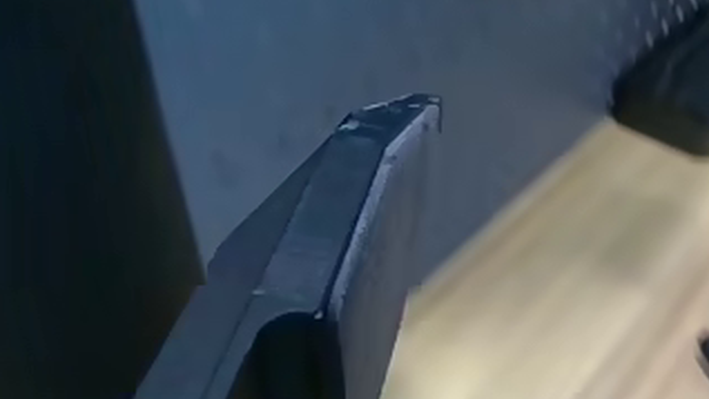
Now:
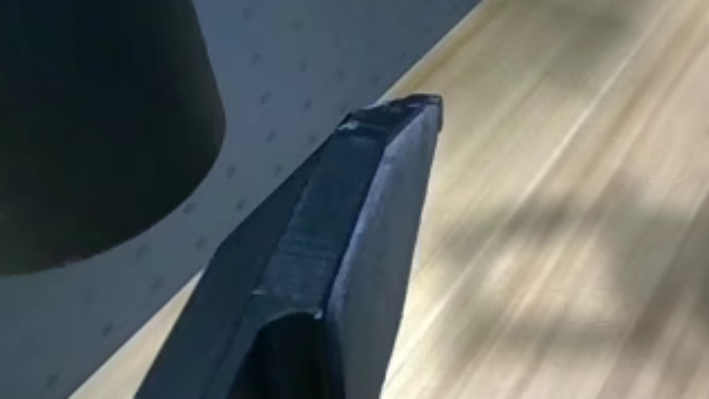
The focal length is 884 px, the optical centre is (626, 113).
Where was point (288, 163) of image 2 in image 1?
hidden
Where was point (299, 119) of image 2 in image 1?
hidden
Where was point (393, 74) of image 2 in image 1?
[439, 260]
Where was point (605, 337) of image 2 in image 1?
out of view
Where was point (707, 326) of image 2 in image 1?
out of view
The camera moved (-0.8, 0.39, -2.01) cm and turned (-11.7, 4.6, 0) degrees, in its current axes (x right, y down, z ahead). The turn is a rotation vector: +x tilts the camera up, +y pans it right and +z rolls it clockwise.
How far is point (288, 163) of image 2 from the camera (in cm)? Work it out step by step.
Match in image 1: hidden, so can't triangulate
Estimated depth ≈ 41.0 cm
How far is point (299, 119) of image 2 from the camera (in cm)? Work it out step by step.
Match in image 1: hidden, so can't triangulate
Estimated depth ≈ 40.6 cm
